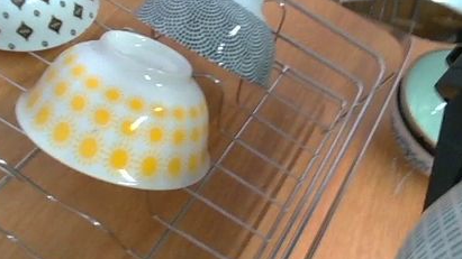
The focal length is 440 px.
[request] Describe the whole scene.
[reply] Several patterned bowls sit tilted or upturned in a metal wire rack, including a white one decorated with yellow motifs. The rack stands on a light brown wooden surface, and a bowl with a pale green inside is off to the right.
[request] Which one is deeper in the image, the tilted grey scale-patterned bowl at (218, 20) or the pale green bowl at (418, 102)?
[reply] It would be the pale green bowl.
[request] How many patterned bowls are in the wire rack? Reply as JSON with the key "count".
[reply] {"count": 3}
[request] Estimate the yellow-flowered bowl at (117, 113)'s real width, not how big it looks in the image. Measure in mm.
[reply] Something like 98 millimeters.
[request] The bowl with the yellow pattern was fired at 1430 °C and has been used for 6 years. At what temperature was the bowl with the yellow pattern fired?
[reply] It was fired at 1430 °C.
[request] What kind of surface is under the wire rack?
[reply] A wooden surface
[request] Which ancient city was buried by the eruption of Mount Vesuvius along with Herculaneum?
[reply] Pompeii
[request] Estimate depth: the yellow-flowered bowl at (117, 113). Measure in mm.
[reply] Somewhere near 228 millimeters.
